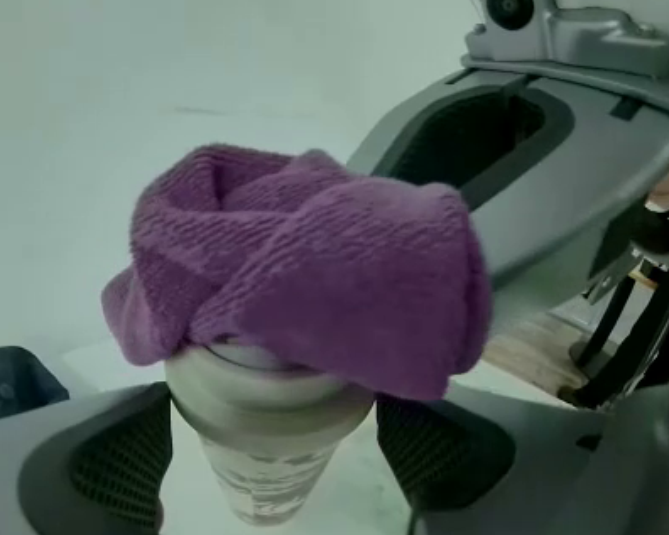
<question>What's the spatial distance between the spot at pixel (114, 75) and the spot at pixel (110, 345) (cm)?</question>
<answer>36.1cm</answer>
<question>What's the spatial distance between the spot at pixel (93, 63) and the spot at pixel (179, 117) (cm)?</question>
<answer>13.4cm</answer>
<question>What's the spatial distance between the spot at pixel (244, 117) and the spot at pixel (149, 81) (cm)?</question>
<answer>15.3cm</answer>
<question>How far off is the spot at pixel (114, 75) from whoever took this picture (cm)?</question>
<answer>18.5cm</answer>
